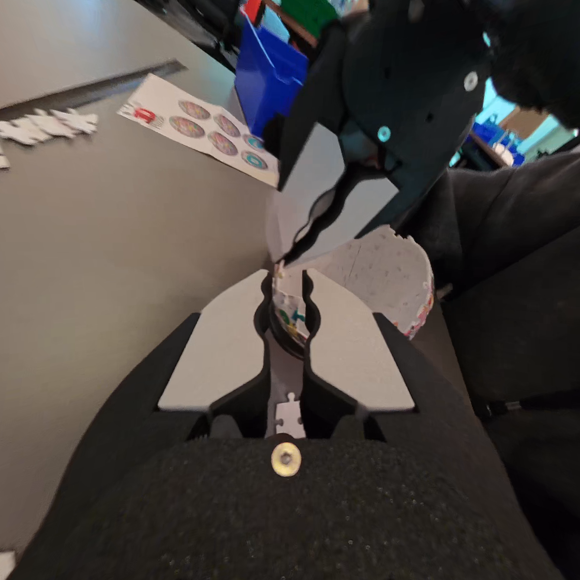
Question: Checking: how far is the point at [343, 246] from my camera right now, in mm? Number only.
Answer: 243

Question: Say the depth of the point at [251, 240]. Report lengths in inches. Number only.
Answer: 11.3

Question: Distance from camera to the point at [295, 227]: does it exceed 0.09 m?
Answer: Yep

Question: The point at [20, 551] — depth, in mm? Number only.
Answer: 106

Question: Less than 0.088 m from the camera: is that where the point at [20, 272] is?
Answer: Nope

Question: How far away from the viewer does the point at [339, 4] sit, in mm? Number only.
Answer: 2021

